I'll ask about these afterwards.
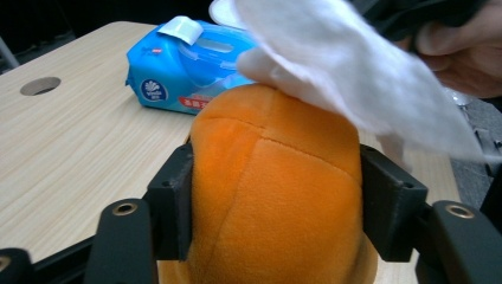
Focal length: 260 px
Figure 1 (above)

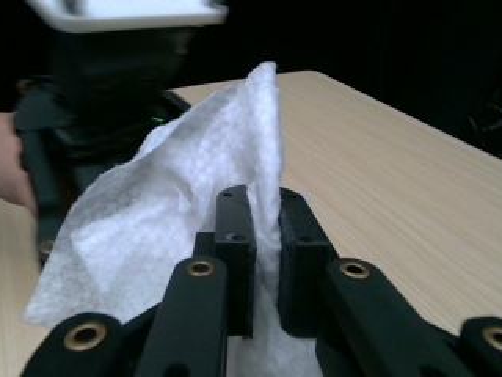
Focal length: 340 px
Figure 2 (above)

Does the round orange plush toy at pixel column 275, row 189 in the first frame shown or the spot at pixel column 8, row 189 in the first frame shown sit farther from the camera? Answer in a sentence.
The spot at pixel column 8, row 189 in the first frame shown, it's more distant.
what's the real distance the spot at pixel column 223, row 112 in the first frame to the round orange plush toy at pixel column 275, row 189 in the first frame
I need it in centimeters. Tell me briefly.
About 3.1 cm.
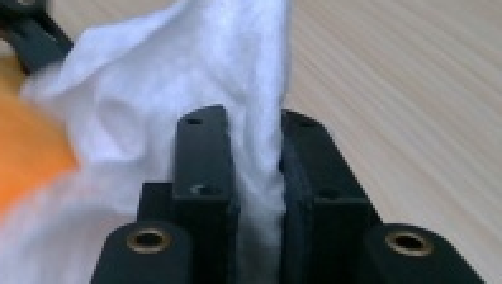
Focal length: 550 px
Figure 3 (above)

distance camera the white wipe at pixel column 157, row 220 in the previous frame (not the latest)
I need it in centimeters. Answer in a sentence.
It's about 10.8 cm away.
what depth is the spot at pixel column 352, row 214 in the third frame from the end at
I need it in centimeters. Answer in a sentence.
The spot at pixel column 352, row 214 in the third frame from the end sits about 7.9 cm away.
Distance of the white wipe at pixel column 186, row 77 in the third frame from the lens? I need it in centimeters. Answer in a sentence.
That's 11.3 cm.
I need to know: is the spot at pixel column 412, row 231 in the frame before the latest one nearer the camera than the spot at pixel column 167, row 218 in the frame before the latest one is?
no
